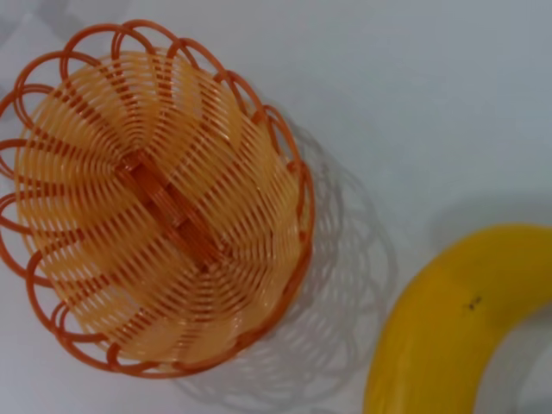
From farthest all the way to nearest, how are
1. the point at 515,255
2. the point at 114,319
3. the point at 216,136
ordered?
1. the point at 216,136
2. the point at 114,319
3. the point at 515,255

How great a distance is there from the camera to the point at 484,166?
0.742ft

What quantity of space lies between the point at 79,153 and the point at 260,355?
0.462 ft

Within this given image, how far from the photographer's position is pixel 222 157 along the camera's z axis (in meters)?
0.254

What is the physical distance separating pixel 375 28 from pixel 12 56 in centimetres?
22.8

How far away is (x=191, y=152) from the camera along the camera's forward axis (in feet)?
0.861

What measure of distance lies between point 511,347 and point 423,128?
102 mm

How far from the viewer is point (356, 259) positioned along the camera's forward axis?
8.86 inches

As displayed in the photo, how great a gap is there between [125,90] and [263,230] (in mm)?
107

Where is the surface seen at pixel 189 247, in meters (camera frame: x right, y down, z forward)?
(-0.043, 0.019, 0.243)

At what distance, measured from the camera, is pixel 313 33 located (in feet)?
0.918

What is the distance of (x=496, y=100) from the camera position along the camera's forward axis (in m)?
0.237

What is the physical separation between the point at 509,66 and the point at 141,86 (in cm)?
17.8

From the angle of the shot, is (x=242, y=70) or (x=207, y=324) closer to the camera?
(x=207, y=324)

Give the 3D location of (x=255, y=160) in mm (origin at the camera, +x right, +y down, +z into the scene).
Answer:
(-12, -22, 240)

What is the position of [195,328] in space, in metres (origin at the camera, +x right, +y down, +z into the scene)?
(-0.036, 0.051, 0.221)

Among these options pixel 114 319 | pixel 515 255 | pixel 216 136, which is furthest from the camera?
pixel 216 136

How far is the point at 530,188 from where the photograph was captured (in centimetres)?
21.7

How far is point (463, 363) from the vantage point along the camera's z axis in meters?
0.184

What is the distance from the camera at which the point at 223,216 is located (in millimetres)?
245

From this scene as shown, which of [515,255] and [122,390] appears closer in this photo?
[515,255]

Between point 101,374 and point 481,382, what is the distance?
0.160 metres

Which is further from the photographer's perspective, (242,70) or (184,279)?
(242,70)
